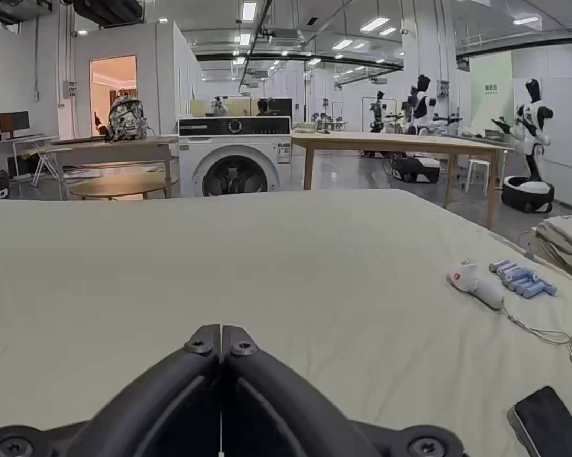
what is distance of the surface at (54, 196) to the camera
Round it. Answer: That's 3.02 meters.
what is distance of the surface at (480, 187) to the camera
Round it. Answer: That's 4.03 meters.
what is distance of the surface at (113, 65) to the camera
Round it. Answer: That's 5.23 meters.
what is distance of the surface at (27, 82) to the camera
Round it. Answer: That's 3.91 meters.
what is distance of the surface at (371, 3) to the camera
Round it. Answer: That's 6.51 meters.
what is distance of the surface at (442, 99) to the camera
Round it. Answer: That's 5.75 meters.
